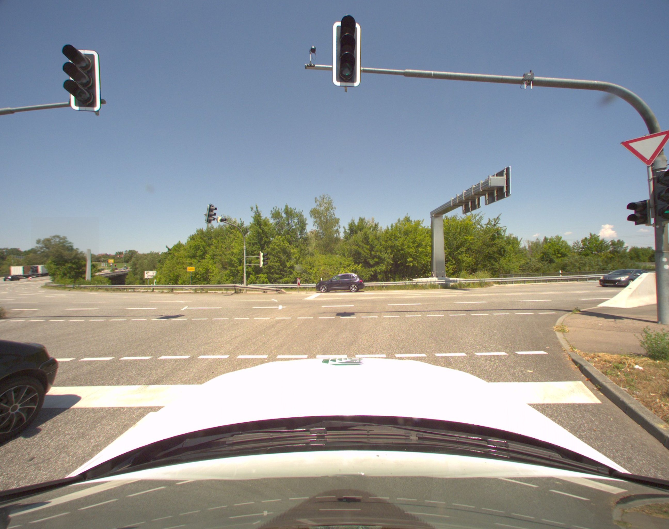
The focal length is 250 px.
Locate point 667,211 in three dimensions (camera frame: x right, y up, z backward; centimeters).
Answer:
(731, 113, -557)

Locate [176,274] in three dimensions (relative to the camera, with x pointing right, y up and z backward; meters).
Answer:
(-26.22, -1.84, -40.28)

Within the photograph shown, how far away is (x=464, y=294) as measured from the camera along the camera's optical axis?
15353 millimetres

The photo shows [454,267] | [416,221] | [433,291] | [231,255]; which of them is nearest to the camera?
[433,291]

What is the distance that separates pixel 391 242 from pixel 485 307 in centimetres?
1766

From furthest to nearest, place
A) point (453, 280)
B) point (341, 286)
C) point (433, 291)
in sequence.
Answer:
point (453, 280) → point (341, 286) → point (433, 291)

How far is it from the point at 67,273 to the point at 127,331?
53244 mm

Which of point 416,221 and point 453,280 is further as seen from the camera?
point 416,221

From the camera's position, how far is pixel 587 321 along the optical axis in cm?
625

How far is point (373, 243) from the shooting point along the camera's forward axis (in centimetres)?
2678

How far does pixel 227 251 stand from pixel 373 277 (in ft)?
73.5

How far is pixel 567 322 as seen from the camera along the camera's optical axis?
249 inches

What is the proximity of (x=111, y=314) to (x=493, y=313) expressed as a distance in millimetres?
13904

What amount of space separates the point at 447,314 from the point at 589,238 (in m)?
103

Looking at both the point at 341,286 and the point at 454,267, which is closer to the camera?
the point at 341,286

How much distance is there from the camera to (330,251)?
3867cm

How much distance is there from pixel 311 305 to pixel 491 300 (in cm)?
831

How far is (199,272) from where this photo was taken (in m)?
36.0

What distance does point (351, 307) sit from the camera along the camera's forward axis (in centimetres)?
1026

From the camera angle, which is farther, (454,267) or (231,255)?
(231,255)

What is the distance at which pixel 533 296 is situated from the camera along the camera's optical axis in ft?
44.1

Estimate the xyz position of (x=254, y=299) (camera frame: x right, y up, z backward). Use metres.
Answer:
(-5.13, -2.20, -15.16)

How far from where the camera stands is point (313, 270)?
28726 millimetres
